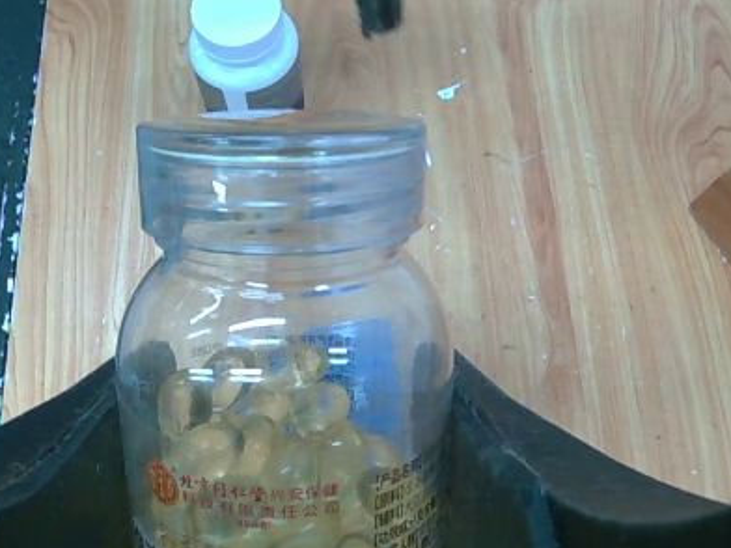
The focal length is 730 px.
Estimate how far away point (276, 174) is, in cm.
8.6
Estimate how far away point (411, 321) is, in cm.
9.7
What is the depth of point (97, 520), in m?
0.101
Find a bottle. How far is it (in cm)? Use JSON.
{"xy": [284, 358], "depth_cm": 9.1}
